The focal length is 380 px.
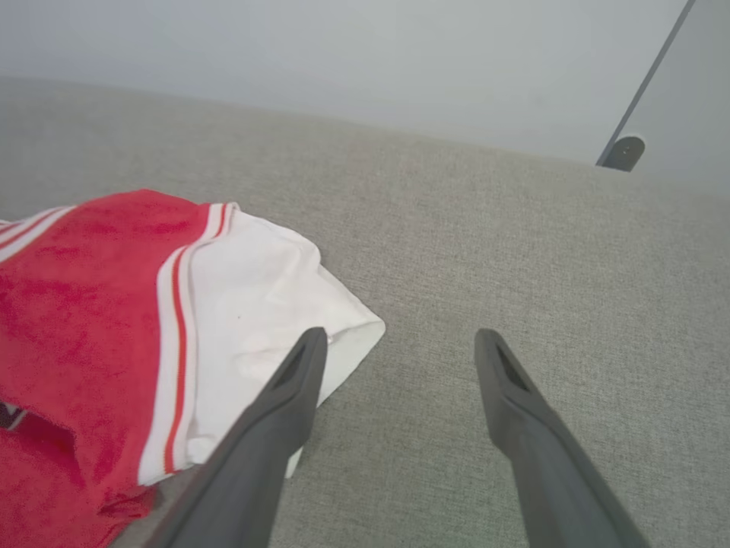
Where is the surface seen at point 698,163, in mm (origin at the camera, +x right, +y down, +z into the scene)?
(476, -159, 496)

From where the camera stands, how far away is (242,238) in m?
0.22

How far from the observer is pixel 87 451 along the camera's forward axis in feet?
0.53

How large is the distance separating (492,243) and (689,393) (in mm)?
141

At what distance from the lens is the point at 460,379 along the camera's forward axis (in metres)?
0.20

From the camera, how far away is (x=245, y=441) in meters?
0.07

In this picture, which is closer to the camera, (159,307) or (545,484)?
(545,484)

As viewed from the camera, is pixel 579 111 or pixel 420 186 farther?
pixel 579 111

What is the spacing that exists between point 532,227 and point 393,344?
0.448ft

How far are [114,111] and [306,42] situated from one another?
22.9 cm

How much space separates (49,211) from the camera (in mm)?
233

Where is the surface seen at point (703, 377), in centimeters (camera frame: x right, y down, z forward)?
(19.5, 6.0, 20.0)

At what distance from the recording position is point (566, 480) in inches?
2.44

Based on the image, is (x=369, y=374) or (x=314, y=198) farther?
(x=314, y=198)

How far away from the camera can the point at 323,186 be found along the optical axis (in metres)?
0.28

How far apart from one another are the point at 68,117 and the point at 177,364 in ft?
0.98

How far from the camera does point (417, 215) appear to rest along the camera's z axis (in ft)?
0.87

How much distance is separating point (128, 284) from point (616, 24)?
19.03 inches

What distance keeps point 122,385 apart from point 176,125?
24.5cm

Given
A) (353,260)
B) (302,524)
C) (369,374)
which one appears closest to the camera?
(302,524)

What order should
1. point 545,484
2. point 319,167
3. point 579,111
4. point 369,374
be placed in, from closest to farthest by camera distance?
point 545,484 → point 369,374 → point 319,167 → point 579,111

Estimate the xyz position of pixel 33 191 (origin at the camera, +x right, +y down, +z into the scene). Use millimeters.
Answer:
(-237, -59, 282)

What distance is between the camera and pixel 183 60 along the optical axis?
1.703 feet
